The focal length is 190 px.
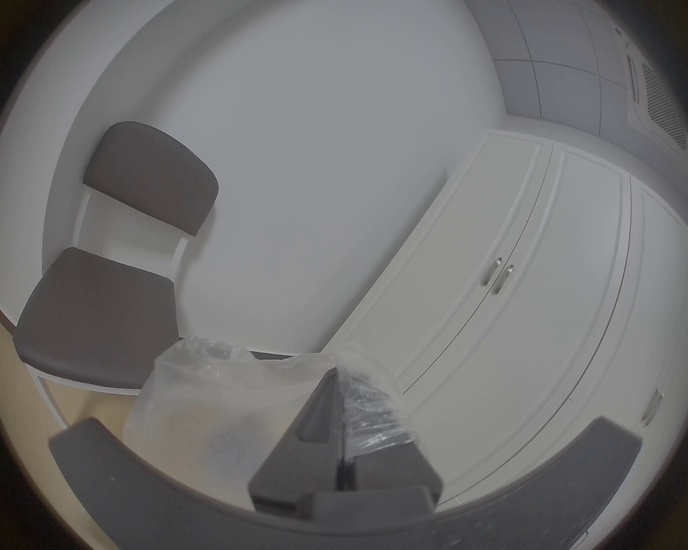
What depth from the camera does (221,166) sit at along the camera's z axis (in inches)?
18.37

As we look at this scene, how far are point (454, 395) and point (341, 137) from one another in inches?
38.45

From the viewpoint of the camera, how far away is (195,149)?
15.57 inches

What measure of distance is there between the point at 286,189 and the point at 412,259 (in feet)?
1.829

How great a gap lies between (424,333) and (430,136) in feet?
3.268

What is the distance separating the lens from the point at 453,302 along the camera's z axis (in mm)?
562

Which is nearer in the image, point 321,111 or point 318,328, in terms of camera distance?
point 321,111

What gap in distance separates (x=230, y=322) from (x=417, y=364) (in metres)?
0.809

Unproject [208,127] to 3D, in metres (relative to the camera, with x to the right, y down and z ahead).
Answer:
(-0.409, -0.446, 0.380)

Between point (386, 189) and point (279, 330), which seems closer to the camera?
point (386, 189)

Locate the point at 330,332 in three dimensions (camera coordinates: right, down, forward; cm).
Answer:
(-8.5, 37.9, 118.8)

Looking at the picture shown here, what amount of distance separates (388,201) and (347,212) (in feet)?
0.825

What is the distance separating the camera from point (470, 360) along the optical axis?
18.26 inches

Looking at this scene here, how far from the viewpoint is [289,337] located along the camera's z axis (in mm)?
1015

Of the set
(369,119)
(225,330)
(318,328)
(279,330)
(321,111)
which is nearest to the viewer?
(321,111)

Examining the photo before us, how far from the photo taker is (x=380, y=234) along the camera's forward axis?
973mm

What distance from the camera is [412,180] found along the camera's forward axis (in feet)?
2.936

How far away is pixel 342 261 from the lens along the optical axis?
933 mm

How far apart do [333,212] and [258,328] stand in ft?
2.216

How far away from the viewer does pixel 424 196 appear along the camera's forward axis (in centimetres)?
100.1

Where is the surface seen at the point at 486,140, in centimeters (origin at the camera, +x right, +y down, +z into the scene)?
(70.4, -66.5, 63.2)

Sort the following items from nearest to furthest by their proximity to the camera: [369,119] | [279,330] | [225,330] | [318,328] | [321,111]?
[321,111] < [369,119] < [225,330] < [279,330] < [318,328]
